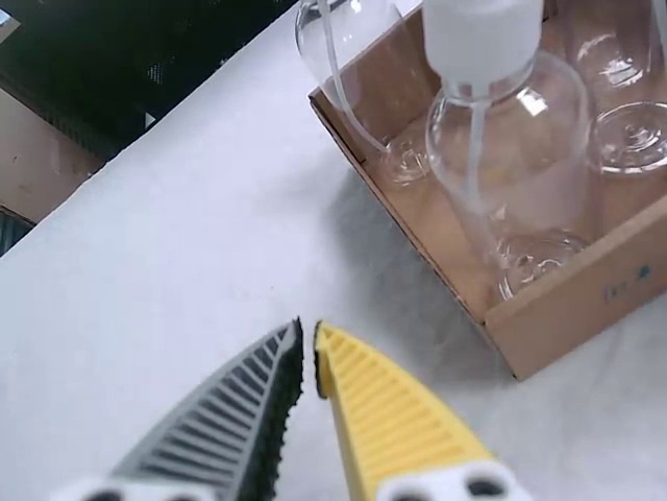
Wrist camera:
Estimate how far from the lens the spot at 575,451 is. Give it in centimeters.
14.0 cm
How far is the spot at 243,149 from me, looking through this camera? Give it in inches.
11.0 in
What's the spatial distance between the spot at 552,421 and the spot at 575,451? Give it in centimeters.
1.0 cm
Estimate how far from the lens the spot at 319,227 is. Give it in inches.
8.8 in
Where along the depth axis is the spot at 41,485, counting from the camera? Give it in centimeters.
23.0 cm
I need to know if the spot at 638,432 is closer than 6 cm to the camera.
No
